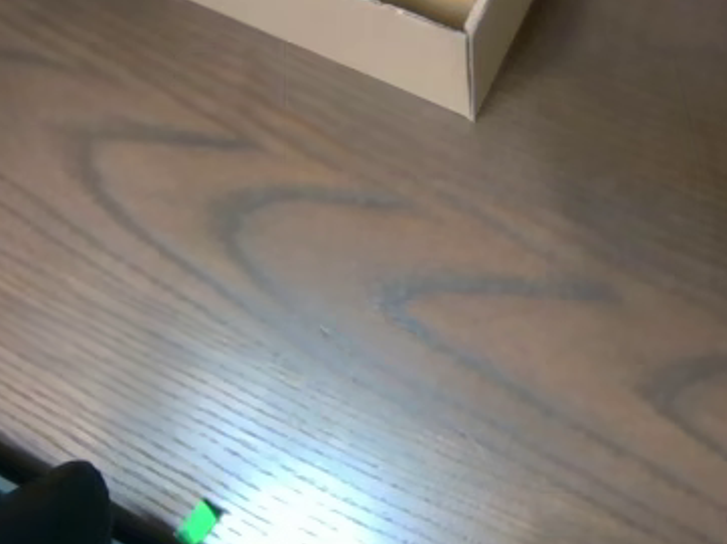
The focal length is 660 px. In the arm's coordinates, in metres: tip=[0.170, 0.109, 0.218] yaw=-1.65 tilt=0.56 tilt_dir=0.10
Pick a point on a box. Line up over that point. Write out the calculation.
Box: pixel (431, 51)
Where the gripper would land: (462, 401)
Offset right in the picture ≈ -0.009 m
Offset up in the picture ≈ 0.145 m
Picture right, in the arm's axes = (cos(yaw), sin(yaw)) = (cos(-1.65), sin(-1.65)) = (-0.079, -0.997)
Picture up, in the arm's axes = (-sin(yaw), cos(yaw)) = (0.997, -0.079)
Move = offset right * picture right + offset up * picture up = -0.009 * (-0.079, -0.997) + 0.145 * (0.997, -0.079) = (0.145, -0.002) m
Goal = tip + move = (0.170, 0.109) + (0.145, -0.002) = (0.315, 0.107) m
Length of the move = sqrt(0.145^2 + (-0.002)^2) = 0.145 m
Lined up to begin with (within 0.02 m)? 0.145 >= 0.02, so no
